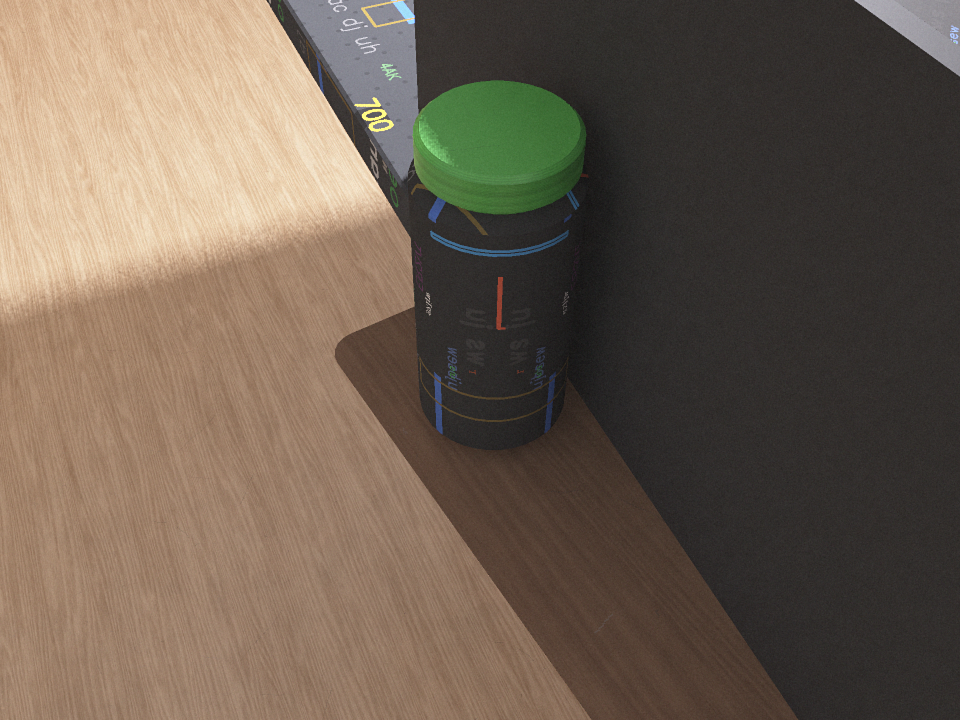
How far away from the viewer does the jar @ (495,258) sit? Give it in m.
Approx. 0.321m.
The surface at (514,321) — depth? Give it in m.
Approx. 0.344m.
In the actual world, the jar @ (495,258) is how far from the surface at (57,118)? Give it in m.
Approx. 2.016m.
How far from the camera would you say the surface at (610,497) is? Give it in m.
Approx. 0.390m.
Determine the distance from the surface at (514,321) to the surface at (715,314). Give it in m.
Approx. 0.073m.
